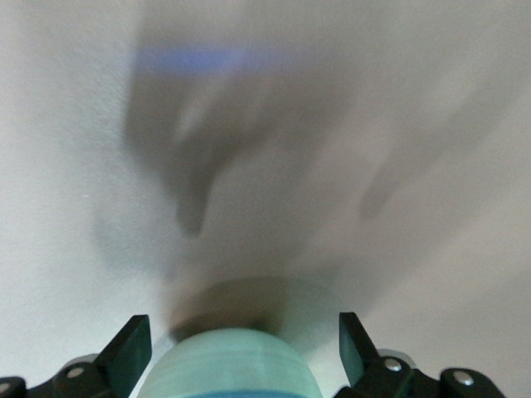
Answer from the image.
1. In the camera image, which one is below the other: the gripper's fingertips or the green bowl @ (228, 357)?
In the camera image, the green bowl @ (228, 357) is below the gripper's fingertips.
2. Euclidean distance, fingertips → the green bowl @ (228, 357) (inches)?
It's 1.8 in.
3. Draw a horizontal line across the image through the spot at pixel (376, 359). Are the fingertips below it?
No.
